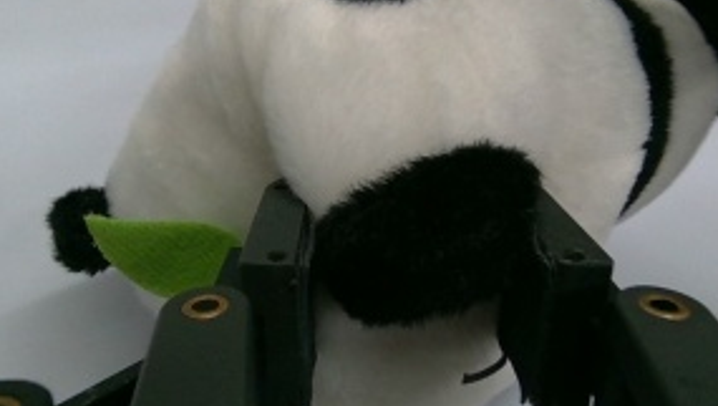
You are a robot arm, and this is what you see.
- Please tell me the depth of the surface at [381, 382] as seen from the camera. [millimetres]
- 95 mm
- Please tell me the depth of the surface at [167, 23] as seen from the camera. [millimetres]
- 261 mm
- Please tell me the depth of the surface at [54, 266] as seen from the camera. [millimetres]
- 170 mm
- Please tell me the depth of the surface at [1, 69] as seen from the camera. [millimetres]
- 206 mm
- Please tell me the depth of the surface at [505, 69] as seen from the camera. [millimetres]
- 105 mm
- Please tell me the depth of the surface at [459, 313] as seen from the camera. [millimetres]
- 91 mm
